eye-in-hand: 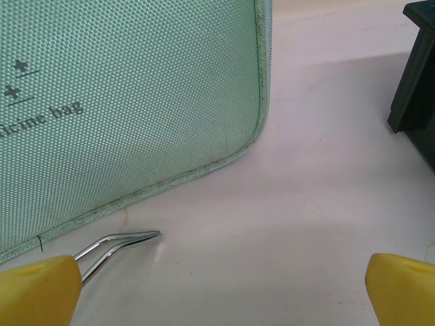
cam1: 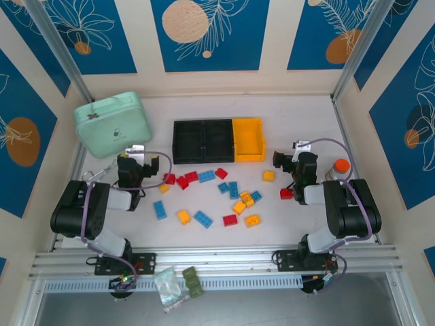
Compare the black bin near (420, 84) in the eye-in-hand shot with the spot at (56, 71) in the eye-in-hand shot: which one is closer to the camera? The spot at (56, 71) in the eye-in-hand shot, it seems.
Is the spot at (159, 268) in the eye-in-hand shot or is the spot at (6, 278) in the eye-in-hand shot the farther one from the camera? The spot at (159, 268) in the eye-in-hand shot.
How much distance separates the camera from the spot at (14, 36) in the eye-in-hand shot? Approximately 11.3 centimeters.
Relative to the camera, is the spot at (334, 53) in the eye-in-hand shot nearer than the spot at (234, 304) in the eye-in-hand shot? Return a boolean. False
